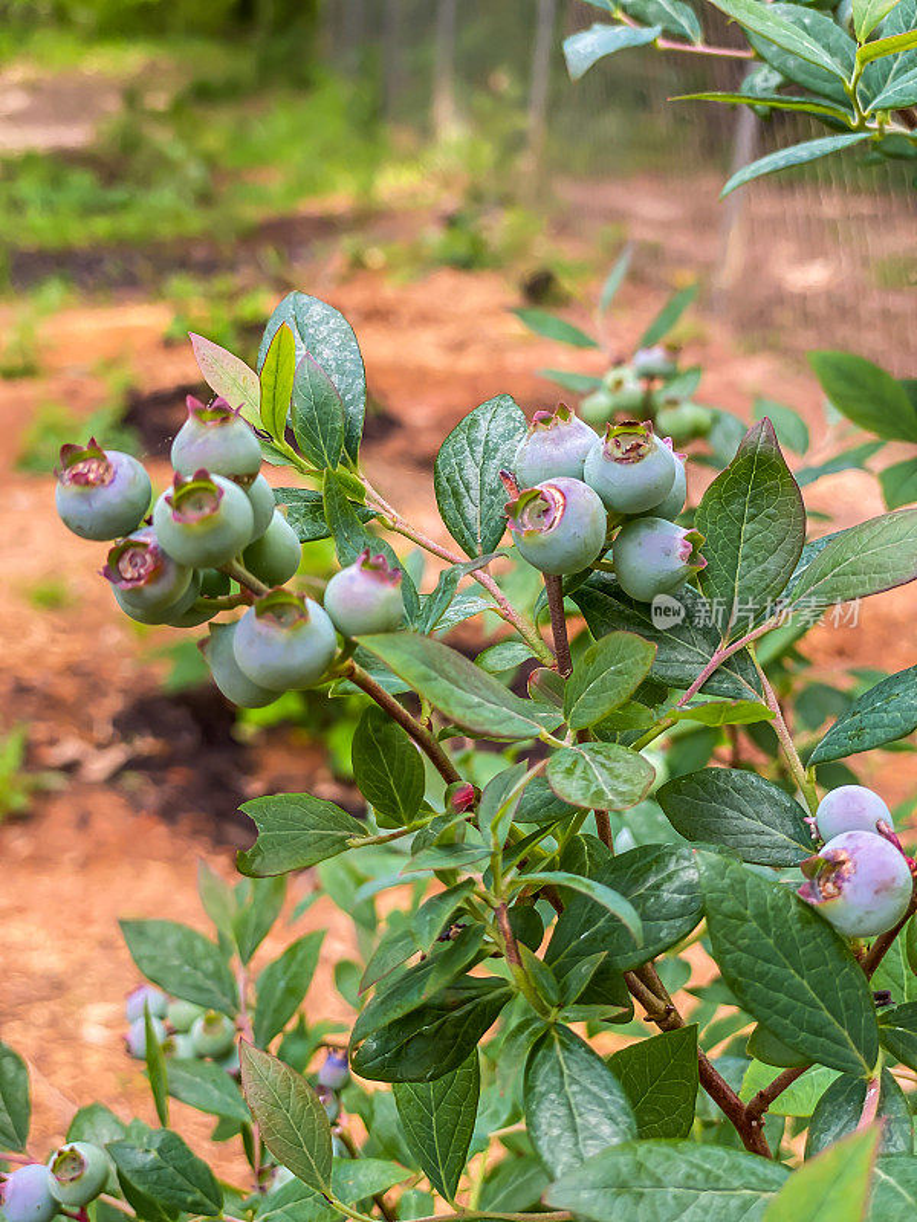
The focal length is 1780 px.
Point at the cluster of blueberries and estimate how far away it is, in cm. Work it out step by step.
Location: (219, 547)
Endpoints: (66, 446), (335, 648)
Size in pixels = sqrt((335 - 66)**2 + (648 - 446)**2) = 336 px
Physical size ~ 4.1 cm
Distance = focal length * physical size / size in pixels = 1780 * 4.1 / 336 = 21.7 cm
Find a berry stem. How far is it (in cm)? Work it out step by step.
Location: (404, 721)
Endpoints: (349, 662), (460, 779)
Size in pixels = sqrt((460 - 349)**2 + (779 - 662)**2) = 161 px
Physical size ~ 2.1 cm
Distance = focal length * physical size / size in pixels = 1780 * 2.1 / 161 = 23.2 cm
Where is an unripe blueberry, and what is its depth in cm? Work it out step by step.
Location: (101, 491)
Endpoints: (61, 446), (135, 529)
Size in pixels = sqrt((135 - 61)**2 + (529 - 446)**2) = 111 px
Physical size ~ 1.4 cm
Distance = focal length * physical size / size in pixels = 1780 * 1.4 / 111 = 22.5 cm
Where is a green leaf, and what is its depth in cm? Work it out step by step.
Location: (789, 967)
Endpoints: (702, 856), (871, 1070)
Size in pixels = sqrt((871 - 702)**2 + (1070 - 856)**2) = 273 px
Physical size ~ 3.4 cm
Distance = focal length * physical size / size in pixels = 1780 * 3.4 / 273 = 22.2 cm
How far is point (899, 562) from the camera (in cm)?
23.3
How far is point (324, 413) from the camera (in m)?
0.254
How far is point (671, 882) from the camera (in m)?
0.232
